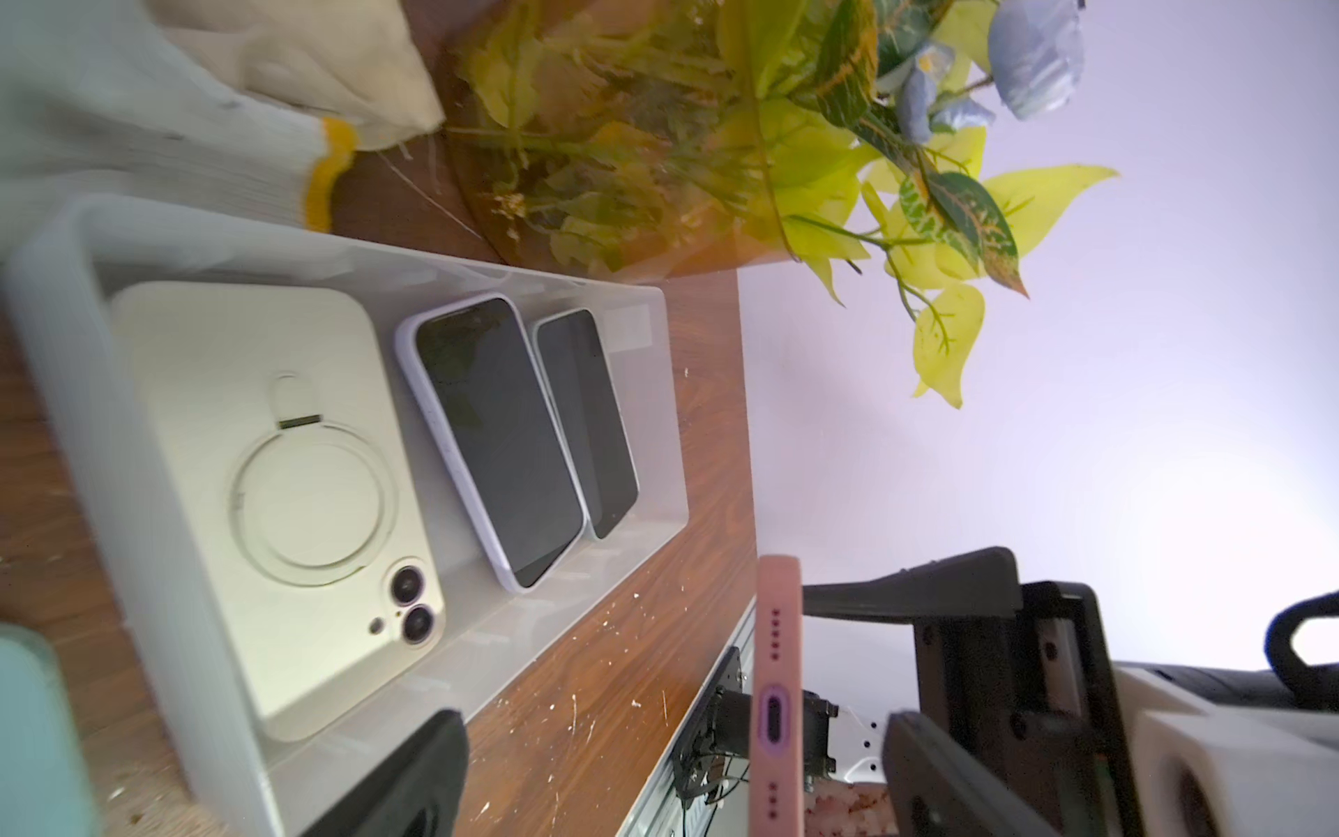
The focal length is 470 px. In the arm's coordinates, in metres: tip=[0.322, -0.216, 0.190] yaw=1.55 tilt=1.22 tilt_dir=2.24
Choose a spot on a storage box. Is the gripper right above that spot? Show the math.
Storage box: pixel (114, 242)
Spot straight below the gripper: (249, 633)
Gap right in the picture ≈ -0.050 m
Gap up in the picture ≈ 0.110 m
Picture right, in the arm's axes = (cos(yaw), sin(yaw)) = (cos(1.55), sin(1.55)) = (0.021, 1.000)
Picture up, in the arm's axes = (-sin(yaw), cos(yaw)) = (-1.000, 0.021)
Move = gap right × picture right + gap up × picture up = -0.050 × (0.021, 1.000) + 0.110 × (-1.000, 0.021) = (-0.111, -0.048) m
Target = tip + move = (0.322, -0.216) + (-0.111, -0.048) = (0.211, -0.264) m
Length of the move = √((-0.111)² + (-0.048)²) = 0.121 m
Lined up (within 0.02 m)? 0.121 ≥ 0.02, so no
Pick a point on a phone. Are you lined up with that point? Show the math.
Phone: pixel (462, 347)
Spot straight below the gripper: (249, 633)
Gap right in the picture ≈ 0.072 m
Gap up in the picture ≈ 0.121 m
Picture right, in the arm's axes = (cos(yaw), sin(yaw)) = (cos(1.55), sin(1.55)) = (0.021, 1.000)
Picture up, in the arm's axes = (-sin(yaw), cos(yaw)) = (-1.000, 0.021)
Move = gap right × picture right + gap up × picture up = 0.072 × (0.021, 1.000) + 0.121 × (-1.000, 0.021) = (-0.119, 0.075) m
Target = tip + move = (0.322, -0.216) + (-0.119, 0.075) = (0.203, -0.141) m
Length of the move = √((-0.119)² + 0.075²) = 0.141 m
Lined up (within 0.02 m)? 0.141 ≥ 0.02, so no
